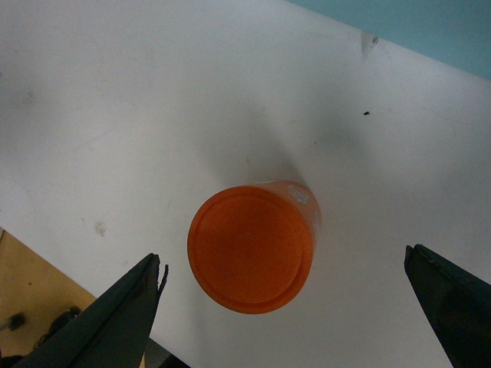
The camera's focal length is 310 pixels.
What is the distance between the camera and the orange cylinder? Give it in centimeters.
About 10.4 cm
How much jaw opening does the orange cylinder require? Give it in centimeters.
About 4.5 cm
